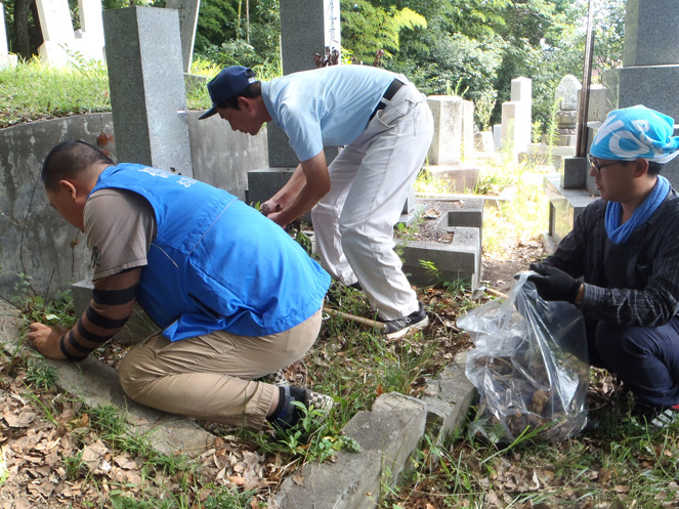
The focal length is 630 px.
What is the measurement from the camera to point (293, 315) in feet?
7.75

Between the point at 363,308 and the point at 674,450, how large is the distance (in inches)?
67.5

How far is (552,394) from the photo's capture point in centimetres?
257

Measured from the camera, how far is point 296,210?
130 inches

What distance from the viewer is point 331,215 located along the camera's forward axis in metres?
3.76

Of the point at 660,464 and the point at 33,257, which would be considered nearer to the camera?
the point at 660,464

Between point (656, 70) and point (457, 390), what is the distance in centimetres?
316

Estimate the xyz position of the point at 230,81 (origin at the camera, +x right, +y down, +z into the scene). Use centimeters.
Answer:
(-53, -84, 304)

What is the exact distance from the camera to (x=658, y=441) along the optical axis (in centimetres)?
267

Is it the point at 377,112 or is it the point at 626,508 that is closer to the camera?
the point at 626,508

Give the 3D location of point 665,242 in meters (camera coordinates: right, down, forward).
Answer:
(1.29, -0.05, 2.50)

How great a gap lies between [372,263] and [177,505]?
1.62 m

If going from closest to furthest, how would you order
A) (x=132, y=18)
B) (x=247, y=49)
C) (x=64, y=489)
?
(x=64, y=489), (x=132, y=18), (x=247, y=49)

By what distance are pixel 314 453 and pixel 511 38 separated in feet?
85.1

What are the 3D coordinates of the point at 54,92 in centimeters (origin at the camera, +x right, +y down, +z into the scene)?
(-238, -135, 525)

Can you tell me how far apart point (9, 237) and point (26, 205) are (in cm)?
25

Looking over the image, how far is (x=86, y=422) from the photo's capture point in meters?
2.32

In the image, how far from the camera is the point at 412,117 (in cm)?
334

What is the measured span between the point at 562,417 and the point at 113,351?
2.22 meters

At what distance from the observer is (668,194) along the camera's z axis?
2.60 m

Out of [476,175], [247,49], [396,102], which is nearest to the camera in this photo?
[396,102]

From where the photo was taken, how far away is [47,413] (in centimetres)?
231
